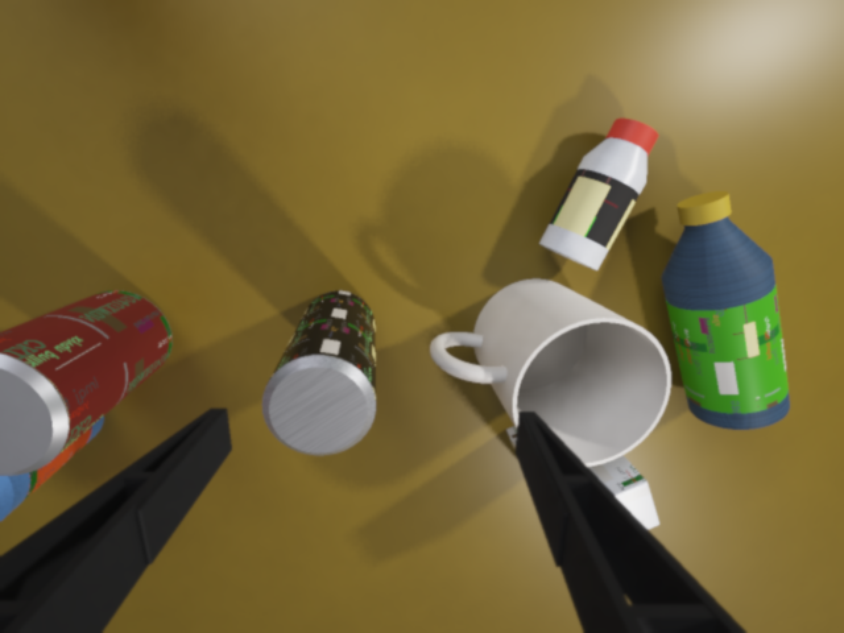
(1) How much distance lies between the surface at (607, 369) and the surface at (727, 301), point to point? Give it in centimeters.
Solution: 8.8
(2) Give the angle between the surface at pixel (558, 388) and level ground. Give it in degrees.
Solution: 88
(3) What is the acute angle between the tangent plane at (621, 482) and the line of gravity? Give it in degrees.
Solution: 0
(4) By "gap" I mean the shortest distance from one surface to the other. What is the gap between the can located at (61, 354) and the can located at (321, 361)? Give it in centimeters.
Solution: 9.3
